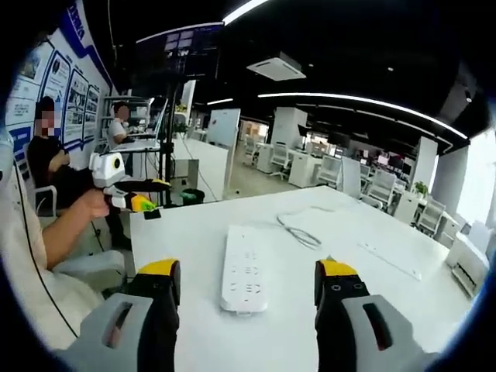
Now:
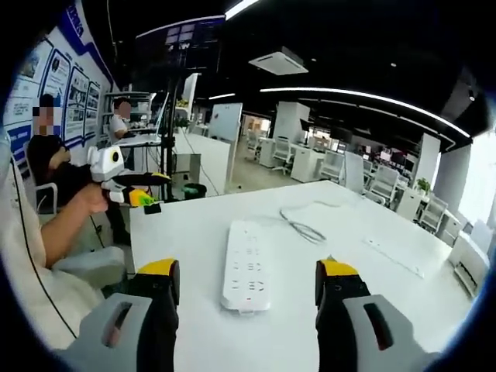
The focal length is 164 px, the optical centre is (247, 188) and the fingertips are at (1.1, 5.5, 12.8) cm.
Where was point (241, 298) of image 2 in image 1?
[239, 300]
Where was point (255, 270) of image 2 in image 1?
[252, 274]
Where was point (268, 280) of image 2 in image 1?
[265, 283]
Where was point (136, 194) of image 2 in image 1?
[138, 200]
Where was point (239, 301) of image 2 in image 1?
[237, 302]
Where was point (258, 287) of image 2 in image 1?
[255, 289]
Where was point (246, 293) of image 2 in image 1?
[243, 295]
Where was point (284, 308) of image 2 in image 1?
[281, 309]
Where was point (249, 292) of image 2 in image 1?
[246, 294]
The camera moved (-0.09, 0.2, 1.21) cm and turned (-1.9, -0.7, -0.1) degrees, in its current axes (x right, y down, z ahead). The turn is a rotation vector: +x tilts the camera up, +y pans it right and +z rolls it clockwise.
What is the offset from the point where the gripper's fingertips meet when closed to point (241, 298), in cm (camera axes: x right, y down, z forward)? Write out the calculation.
In image 1: (239, 300)
Lens distortion: too large to triangulate
Estimated depth ≈ 18.7 cm
Right of the camera ≈ -0.8 cm
Down from the camera ≈ 15.1 cm
From the fingertips = (right, down, depth) − fingertips = (-0.8, 15.1, 18.7) − (1.1, 5.5, 12.8) = (-1.9, 9.6, 5.9) cm
Between the fingers? no
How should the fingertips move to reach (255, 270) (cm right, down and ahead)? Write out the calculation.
In image 1: (252, 274)
Lens distortion: small
Without the rotation = (252, 274) rotated by (1.9, 0.7, 0.1) degrees = (254, 267)
Parallax in y = 267 − 270 = -3 px, too small to triangulate
Estimated depth ≈ 24.5 cm
Right of the camera ≈ 1.3 cm
Down from the camera ≈ 13.5 cm
From the fingertips = (right, down, depth) − fingertips = (1.3, 13.5, 24.5) − (1.1, 5.5, 12.8) = (0.2, 8.0, 11.7) cm
Between the fingers? no
